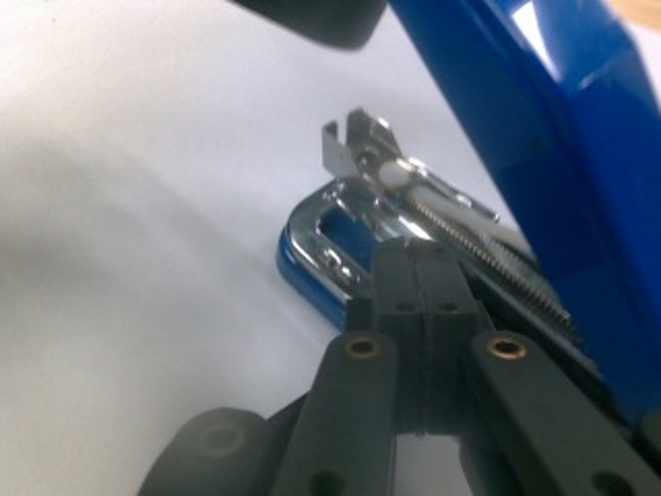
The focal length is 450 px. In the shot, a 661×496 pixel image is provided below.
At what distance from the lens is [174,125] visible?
0.626 feet

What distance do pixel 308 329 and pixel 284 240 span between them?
2.8 cm

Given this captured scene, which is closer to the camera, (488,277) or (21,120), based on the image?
(488,277)

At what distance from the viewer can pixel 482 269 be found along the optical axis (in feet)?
0.311

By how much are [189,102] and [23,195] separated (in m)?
0.073

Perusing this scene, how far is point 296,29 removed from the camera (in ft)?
0.286

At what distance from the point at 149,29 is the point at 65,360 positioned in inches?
7.28

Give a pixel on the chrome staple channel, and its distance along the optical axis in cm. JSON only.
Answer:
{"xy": [418, 220], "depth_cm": 10.2}

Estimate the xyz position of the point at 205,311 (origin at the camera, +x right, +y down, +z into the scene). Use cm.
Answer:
(-3.6, 1.9, 13.5)

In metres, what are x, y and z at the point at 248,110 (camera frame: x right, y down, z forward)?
(-0.034, -0.059, 0.195)

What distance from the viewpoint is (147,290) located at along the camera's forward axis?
14.1 centimetres

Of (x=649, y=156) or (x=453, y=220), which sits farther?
(x=453, y=220)

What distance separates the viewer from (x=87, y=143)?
0.186 metres

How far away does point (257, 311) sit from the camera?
0.441 feet

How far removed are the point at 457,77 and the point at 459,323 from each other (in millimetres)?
41

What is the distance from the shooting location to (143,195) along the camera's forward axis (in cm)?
16.7

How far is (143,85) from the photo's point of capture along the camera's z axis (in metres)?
0.210

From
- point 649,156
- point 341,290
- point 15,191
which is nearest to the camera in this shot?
point 649,156
